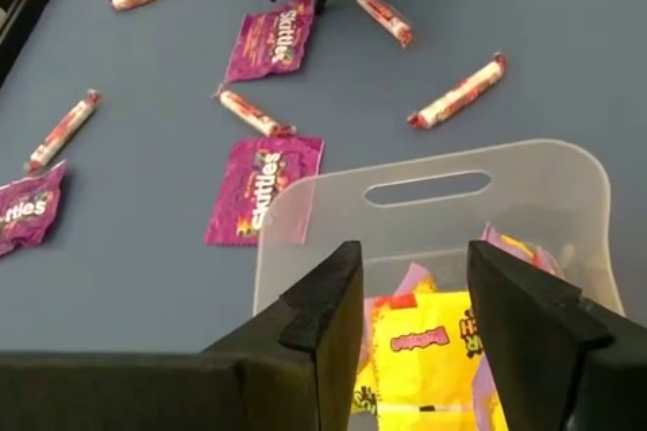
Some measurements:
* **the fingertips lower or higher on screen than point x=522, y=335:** Higher.
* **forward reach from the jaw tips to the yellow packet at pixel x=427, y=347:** 50 mm.
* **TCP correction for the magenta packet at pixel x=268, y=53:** Left: 99 mm, then up: 40 mm.
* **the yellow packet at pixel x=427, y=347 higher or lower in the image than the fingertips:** Lower.
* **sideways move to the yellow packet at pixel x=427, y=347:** Right: 11 mm.
